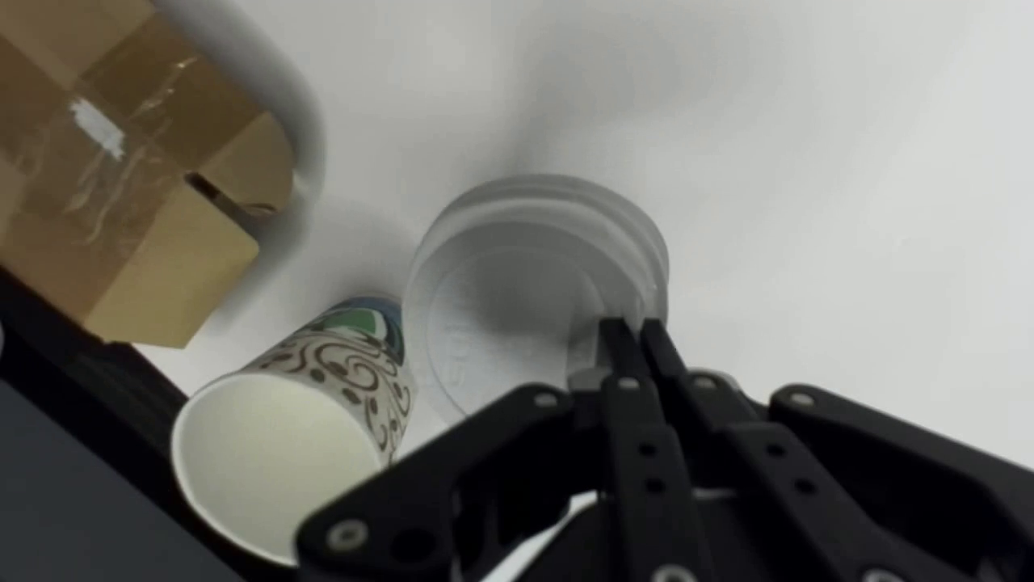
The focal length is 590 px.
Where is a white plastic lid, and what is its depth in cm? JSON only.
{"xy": [513, 282], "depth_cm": 16.5}
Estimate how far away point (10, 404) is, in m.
1.250
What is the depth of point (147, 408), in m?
1.377
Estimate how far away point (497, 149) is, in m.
0.276
